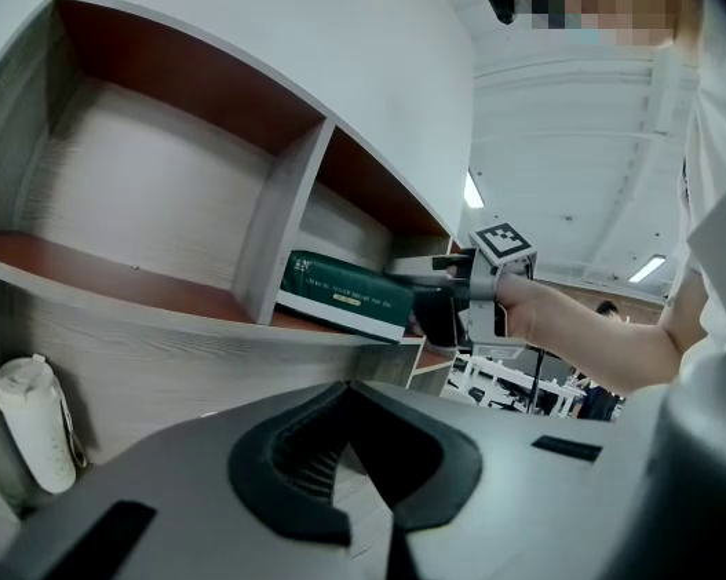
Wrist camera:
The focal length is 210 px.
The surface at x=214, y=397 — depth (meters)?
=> about 0.262 m
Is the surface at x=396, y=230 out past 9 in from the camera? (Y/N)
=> Y
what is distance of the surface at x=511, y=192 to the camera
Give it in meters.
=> about 2.401 m
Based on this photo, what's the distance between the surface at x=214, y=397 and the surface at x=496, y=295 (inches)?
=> about 16.7 in
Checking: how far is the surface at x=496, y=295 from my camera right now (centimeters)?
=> about 22.2 cm
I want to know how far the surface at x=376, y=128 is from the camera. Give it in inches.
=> about 14.7 in
